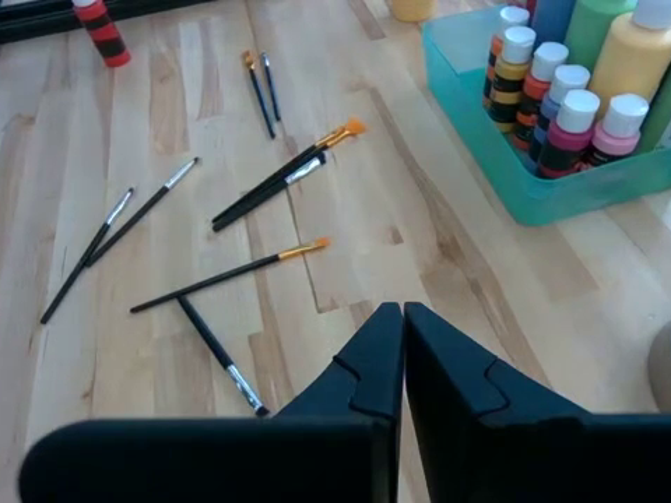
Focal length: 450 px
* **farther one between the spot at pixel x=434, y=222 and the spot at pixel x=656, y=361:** spot at pixel x=434, y=222
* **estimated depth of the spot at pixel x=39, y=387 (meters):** 0.35
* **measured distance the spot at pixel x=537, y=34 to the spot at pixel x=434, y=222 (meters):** 0.20
